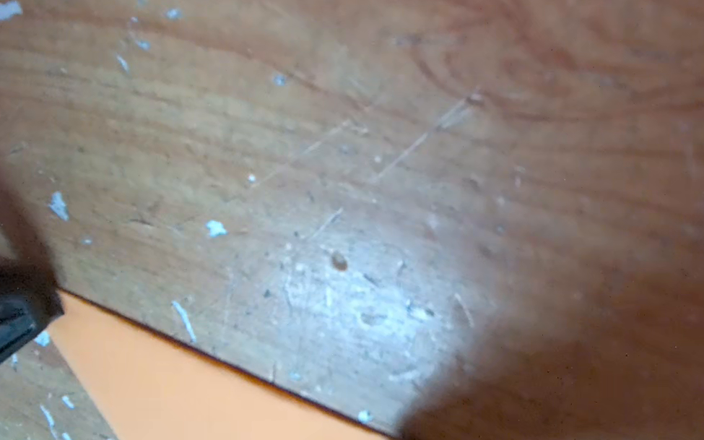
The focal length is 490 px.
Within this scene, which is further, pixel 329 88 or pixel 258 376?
pixel 258 376

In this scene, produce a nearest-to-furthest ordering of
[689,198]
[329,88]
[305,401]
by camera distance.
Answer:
[689,198] → [329,88] → [305,401]

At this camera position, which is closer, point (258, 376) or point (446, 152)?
point (446, 152)

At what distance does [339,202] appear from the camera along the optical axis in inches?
3.57

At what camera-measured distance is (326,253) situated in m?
0.096

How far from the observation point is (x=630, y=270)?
69 mm

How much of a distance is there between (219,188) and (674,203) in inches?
3.26

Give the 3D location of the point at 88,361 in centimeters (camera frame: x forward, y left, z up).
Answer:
(14.7, 7.3, -3.7)

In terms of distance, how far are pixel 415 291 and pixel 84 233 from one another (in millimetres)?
90

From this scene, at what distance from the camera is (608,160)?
0.066 meters

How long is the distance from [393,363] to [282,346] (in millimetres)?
27

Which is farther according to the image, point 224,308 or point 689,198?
point 224,308

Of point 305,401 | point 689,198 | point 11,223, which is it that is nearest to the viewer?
point 689,198

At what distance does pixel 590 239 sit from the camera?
2.78 inches

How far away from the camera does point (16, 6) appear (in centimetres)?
11.8

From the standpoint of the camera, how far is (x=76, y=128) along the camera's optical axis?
120 millimetres

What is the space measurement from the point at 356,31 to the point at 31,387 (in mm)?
155

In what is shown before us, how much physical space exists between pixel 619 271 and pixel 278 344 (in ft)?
0.231

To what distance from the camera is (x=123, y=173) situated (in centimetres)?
11.7

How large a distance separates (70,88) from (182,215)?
0.038 metres

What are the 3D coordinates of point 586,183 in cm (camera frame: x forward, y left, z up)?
(6.9, -3.5, 0.5)

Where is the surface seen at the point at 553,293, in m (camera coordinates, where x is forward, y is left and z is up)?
(0.076, -0.033, -0.011)

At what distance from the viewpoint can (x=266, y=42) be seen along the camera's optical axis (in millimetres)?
88
